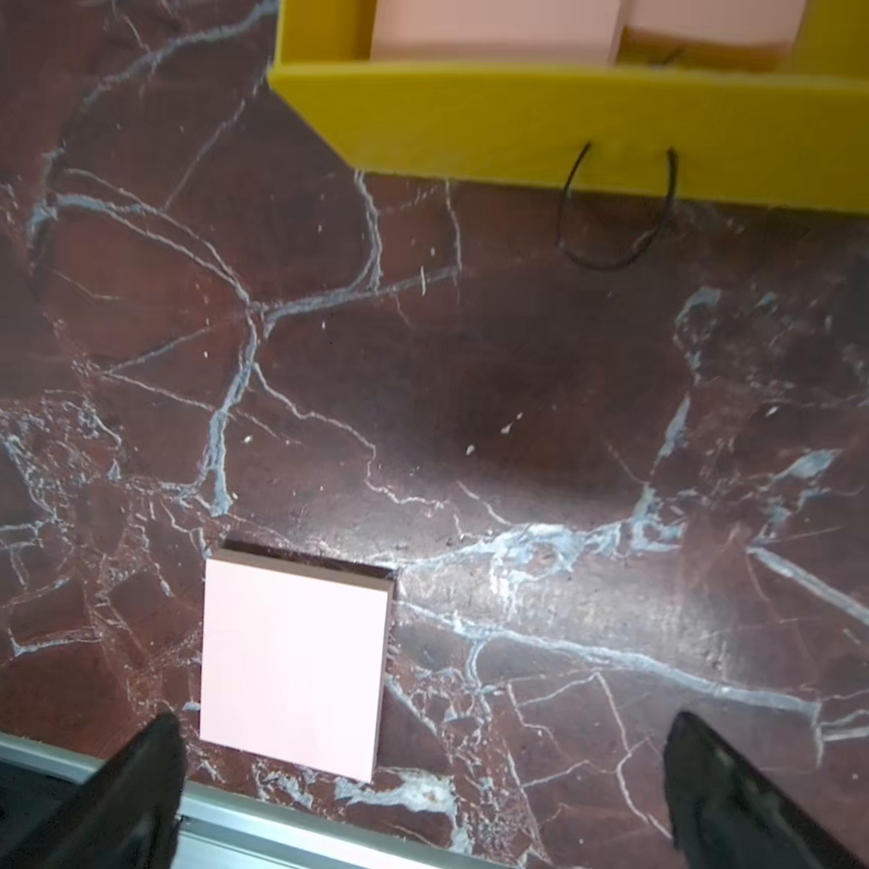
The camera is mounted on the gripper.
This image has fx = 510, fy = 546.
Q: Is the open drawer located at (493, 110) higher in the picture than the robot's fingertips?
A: Yes
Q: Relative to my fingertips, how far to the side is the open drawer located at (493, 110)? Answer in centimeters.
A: Right: 1.7 centimeters
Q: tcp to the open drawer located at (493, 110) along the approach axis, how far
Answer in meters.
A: Approximately 0.089 meters
